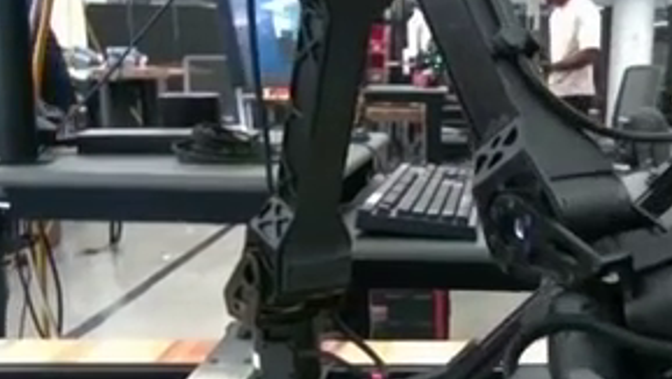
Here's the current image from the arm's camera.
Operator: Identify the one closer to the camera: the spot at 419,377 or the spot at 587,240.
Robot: The spot at 587,240.
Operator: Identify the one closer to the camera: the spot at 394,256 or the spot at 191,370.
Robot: The spot at 191,370.
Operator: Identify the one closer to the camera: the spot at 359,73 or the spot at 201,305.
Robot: The spot at 359,73.
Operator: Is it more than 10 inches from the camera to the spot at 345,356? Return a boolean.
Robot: True
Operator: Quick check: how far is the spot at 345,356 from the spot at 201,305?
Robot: 110.9 inches.
